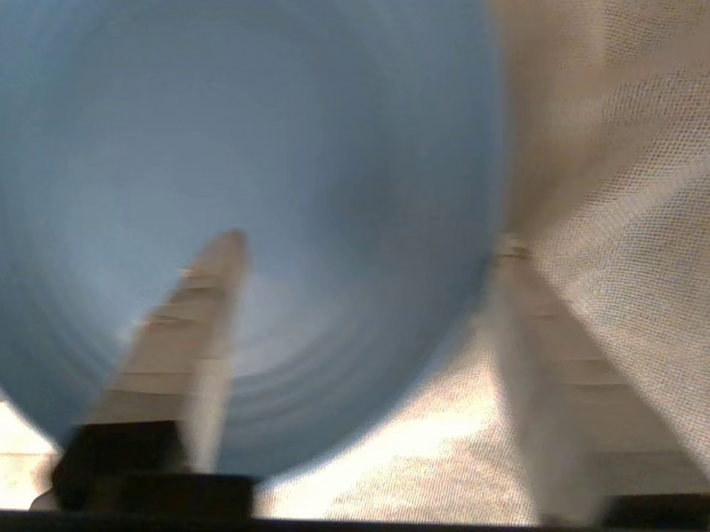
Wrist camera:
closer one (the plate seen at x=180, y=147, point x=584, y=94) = Point x=584, y=94
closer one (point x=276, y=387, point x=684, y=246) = Point x=684, y=246
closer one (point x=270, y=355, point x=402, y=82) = Point x=402, y=82
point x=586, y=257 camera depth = 11.6 cm
